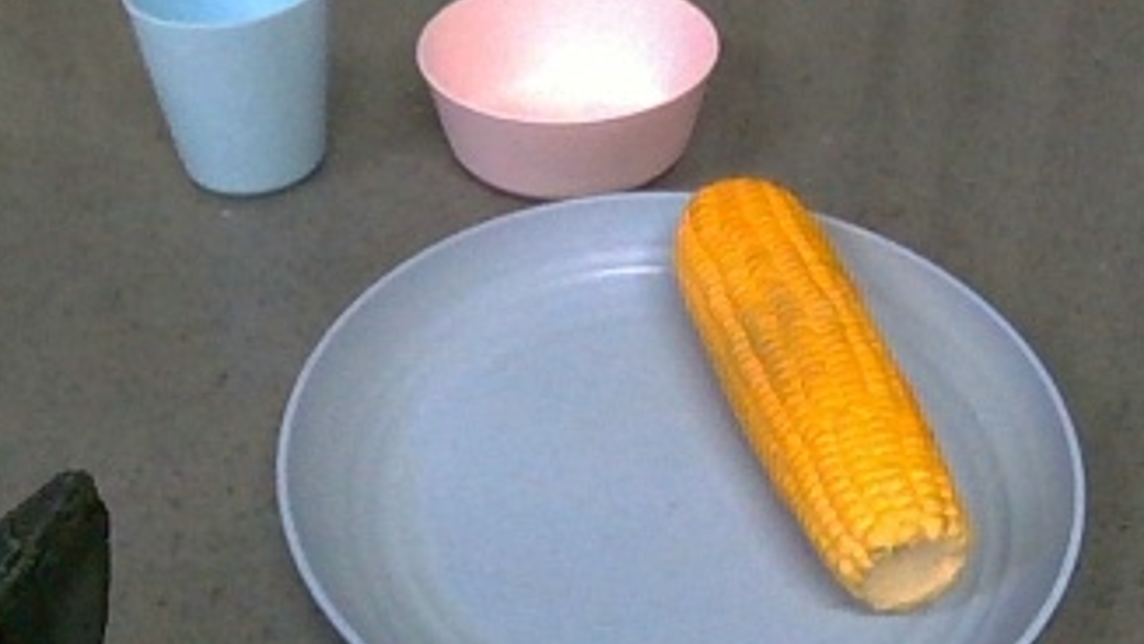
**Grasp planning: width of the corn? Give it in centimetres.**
Roughly 4.9 cm.

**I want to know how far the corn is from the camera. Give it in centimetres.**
Roughly 38.4 cm.

